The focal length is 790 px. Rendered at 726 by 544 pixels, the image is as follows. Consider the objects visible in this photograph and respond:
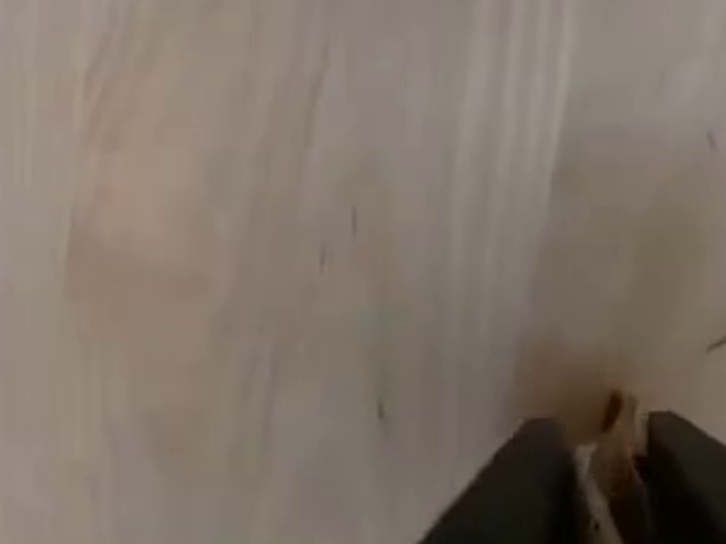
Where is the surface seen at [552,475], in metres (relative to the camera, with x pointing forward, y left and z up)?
(0.083, -0.021, -0.022)

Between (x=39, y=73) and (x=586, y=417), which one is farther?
(x=39, y=73)

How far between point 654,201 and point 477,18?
0.151ft

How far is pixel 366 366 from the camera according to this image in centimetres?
15.4

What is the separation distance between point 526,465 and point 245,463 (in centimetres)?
9.1

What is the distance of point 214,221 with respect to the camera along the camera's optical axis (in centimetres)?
16.2

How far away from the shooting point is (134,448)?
171mm

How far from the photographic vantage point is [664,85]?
0.133 meters

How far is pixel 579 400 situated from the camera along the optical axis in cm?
14.1

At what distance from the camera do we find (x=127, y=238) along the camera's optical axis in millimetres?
168

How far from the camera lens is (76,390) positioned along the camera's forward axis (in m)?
0.174

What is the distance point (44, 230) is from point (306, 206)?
5.6 cm

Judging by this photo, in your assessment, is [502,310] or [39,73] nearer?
[502,310]

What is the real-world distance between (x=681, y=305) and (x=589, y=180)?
2.8 cm

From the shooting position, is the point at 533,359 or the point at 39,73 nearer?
the point at 533,359

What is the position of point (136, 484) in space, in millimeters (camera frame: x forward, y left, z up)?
(171, 46, -44)

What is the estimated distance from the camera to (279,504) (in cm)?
16.2

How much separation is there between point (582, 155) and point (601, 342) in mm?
34

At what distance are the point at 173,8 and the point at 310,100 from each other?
3.2 centimetres

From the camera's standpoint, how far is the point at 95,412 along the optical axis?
173 millimetres

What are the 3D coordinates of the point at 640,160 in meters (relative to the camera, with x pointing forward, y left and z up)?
(0.135, -0.050, 0.020)
